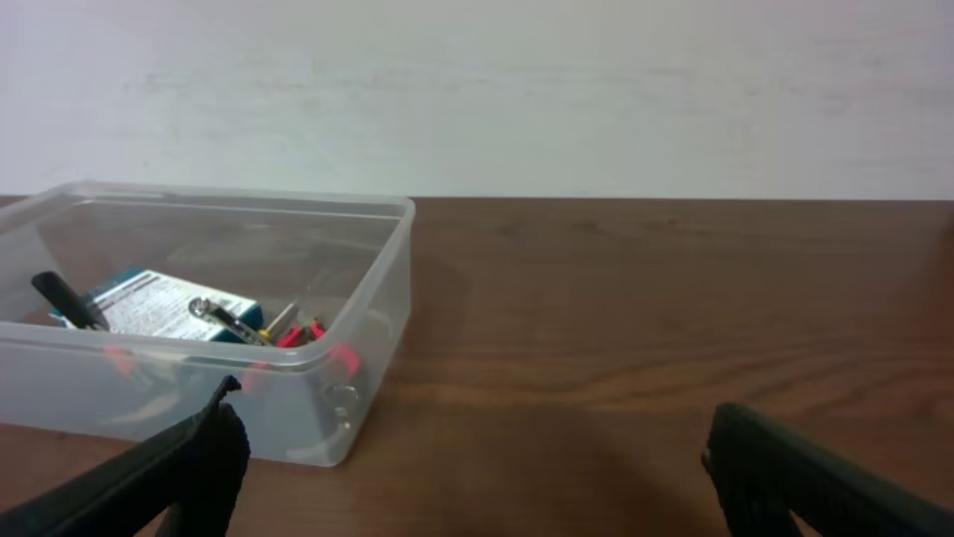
The camera sees the container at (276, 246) at a depth of 41.0 centimeters.
I need to move sideways to line up with the container, and the move is 16.9 centimeters to the left.
